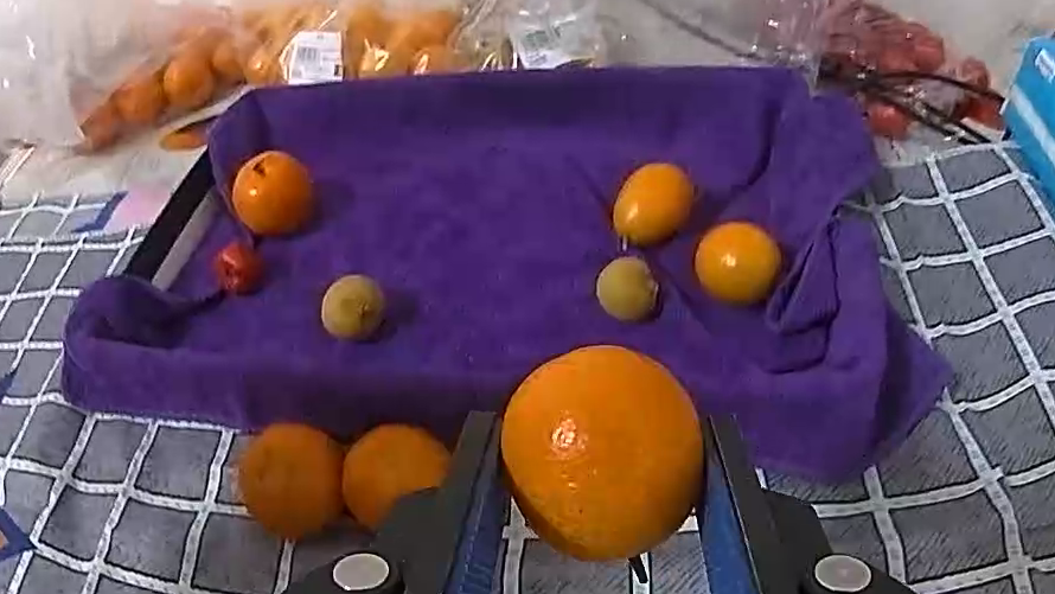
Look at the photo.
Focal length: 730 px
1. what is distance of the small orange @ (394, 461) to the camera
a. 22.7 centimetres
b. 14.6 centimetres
a. 22.7 centimetres
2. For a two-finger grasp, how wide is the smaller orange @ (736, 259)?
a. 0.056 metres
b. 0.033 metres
b. 0.033 metres
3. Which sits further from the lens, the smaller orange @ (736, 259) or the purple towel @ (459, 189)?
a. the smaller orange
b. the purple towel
b. the purple towel
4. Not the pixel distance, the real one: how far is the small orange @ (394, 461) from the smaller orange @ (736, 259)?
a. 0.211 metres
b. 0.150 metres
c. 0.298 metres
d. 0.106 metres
b. 0.150 metres
